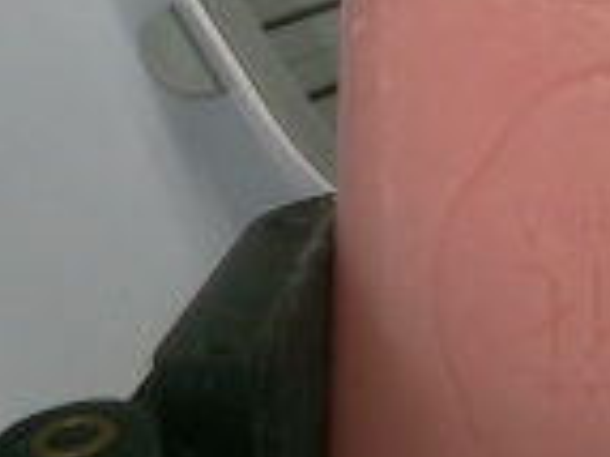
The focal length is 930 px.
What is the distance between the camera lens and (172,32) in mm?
219

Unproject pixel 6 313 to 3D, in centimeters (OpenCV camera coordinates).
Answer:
(-5.8, 1.7, 20.7)

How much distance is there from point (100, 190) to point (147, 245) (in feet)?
0.056

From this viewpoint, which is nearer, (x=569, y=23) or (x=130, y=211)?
(x=569, y=23)

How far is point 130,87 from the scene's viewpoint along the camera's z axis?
8.68 inches

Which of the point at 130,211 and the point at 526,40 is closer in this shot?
the point at 526,40

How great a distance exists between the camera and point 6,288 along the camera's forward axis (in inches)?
8.21

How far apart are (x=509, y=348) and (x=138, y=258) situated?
0.136m

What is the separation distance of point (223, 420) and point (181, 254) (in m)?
0.136

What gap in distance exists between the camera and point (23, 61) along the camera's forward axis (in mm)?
227

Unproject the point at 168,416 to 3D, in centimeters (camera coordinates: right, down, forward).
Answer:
(-0.9, 1.3, 7.0)

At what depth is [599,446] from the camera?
7.6cm

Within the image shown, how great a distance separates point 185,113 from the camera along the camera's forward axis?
0.708 feet

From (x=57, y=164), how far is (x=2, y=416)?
5.4 cm

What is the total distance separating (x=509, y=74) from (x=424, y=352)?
1.03 inches

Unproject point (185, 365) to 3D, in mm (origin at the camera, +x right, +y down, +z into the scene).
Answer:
(-8, 10, 69)

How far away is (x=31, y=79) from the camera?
0.225 m

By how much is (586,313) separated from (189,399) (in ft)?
0.110

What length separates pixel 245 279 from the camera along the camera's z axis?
0.081 meters

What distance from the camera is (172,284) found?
20.2 centimetres
